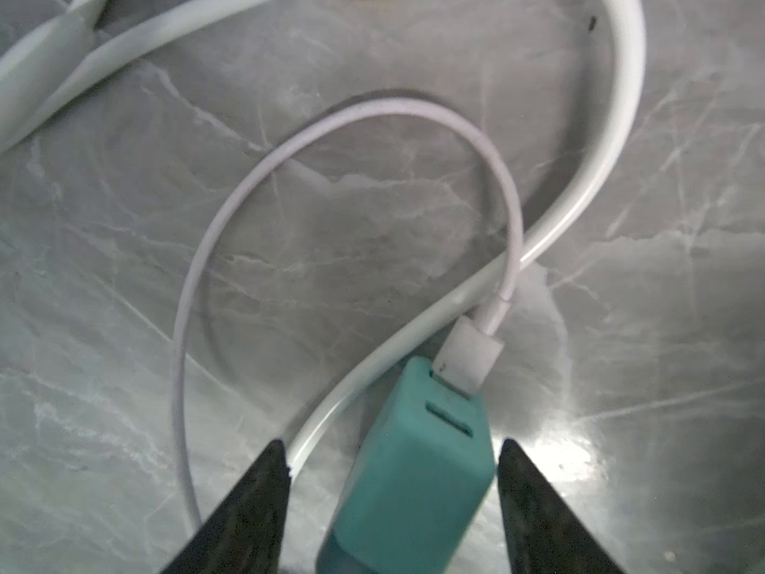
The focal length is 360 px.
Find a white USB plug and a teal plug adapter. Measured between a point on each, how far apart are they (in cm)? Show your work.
White USB plug: pixel (466, 361), depth ~ 9.8 cm
Teal plug adapter: pixel (419, 465), depth ~ 7.8 cm
Offset in the image plane ~ 2.1 cm
Depth offset = 9.8 - 7.8 = 2.0 cm
Distance = sqrt(offset in the image plane**2 + depth offset**2) = sqrt(2.1**2 + 2.0**2) = 2.9 cm
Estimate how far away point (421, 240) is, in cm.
11.2
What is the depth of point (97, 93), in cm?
12.6
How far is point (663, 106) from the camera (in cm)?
9.6
